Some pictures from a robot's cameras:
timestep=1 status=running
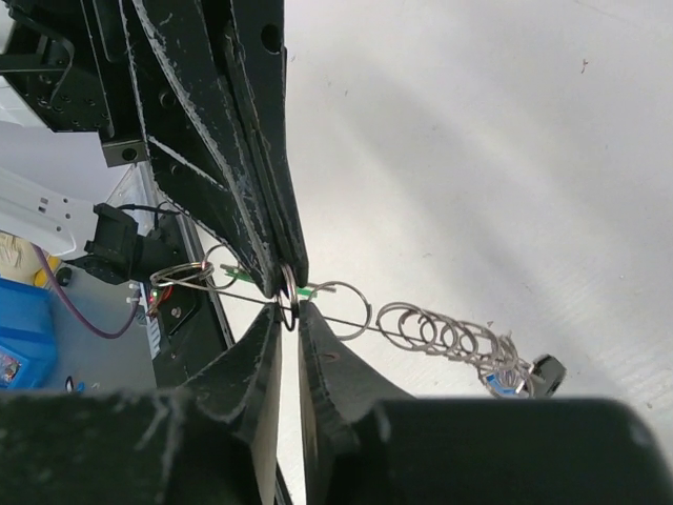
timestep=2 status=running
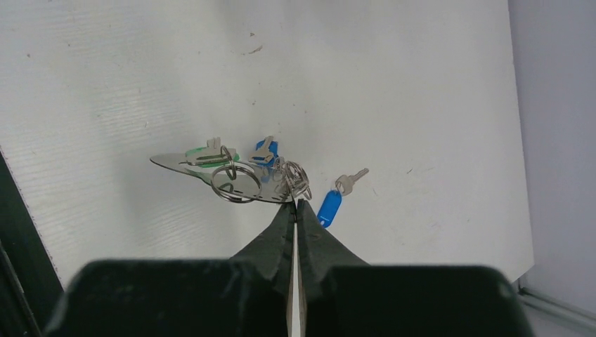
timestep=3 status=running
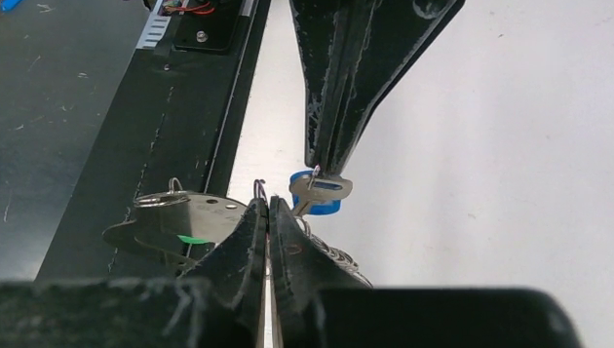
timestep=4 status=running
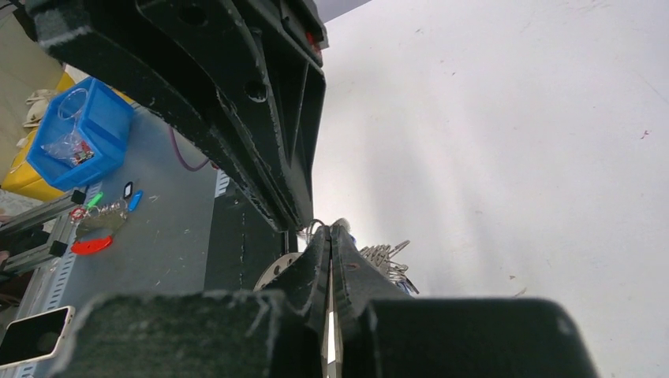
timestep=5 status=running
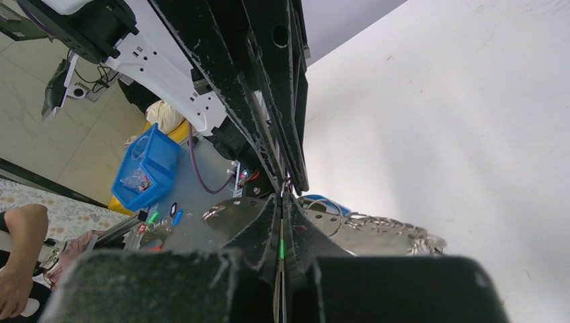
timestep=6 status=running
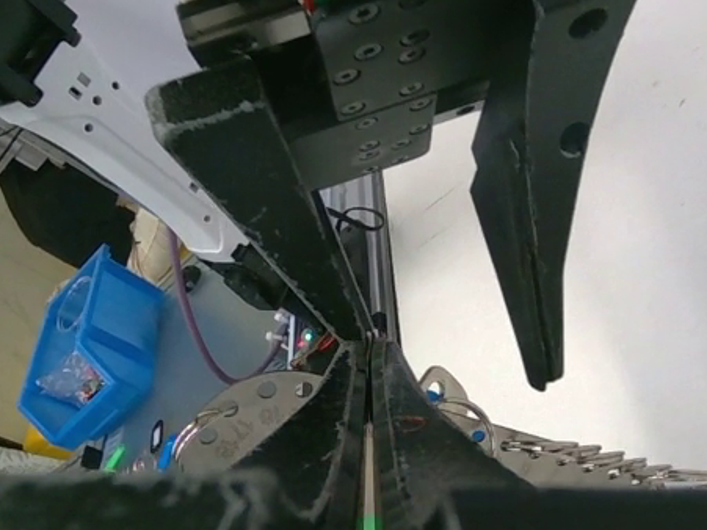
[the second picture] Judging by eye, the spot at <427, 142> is 45 centimeters from the camera.
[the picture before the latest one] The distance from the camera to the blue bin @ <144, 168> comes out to 81 centimeters.
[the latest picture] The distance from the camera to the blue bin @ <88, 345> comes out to 86 centimeters.
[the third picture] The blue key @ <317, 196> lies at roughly 17 centimeters from the camera.
